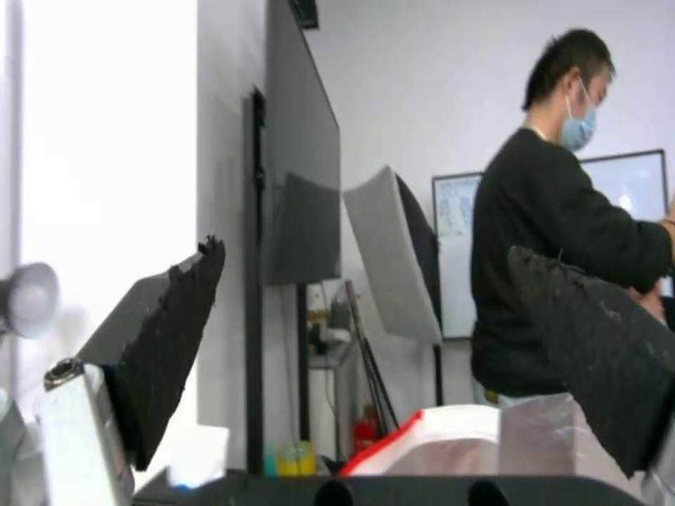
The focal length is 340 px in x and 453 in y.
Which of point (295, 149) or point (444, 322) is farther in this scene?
point (444, 322)

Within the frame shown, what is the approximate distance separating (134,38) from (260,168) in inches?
15.73

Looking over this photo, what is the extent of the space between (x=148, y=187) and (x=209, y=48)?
316mm

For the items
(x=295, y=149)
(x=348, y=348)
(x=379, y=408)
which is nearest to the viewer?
(x=295, y=149)

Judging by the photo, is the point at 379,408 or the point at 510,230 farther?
the point at 379,408

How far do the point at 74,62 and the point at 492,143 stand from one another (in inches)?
104.17

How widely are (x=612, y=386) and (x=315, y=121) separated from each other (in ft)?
3.920

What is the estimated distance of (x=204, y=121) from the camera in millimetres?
872

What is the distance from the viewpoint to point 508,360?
3.375ft

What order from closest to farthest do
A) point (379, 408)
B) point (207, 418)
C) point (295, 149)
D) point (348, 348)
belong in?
point (207, 418) → point (295, 149) → point (348, 348) → point (379, 408)

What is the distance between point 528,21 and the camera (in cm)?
271.2

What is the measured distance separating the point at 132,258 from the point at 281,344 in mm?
568

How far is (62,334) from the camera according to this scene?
89.1 cm

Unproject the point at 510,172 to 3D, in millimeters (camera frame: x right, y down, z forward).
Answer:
(512, -183, 1016)

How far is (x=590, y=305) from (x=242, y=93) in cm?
109.0

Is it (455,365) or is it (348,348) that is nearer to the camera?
(348,348)

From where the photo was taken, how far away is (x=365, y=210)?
180.1cm

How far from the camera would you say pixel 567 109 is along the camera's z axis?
40.24 inches

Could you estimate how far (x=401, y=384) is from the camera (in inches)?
118.75

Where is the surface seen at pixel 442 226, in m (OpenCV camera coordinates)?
(0.811, -0.162, 2.665)

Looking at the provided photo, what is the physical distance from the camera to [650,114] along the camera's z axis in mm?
2498

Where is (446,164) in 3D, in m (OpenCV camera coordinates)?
(0.872, -0.544, 2.771)

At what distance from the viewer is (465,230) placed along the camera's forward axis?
2.640 meters
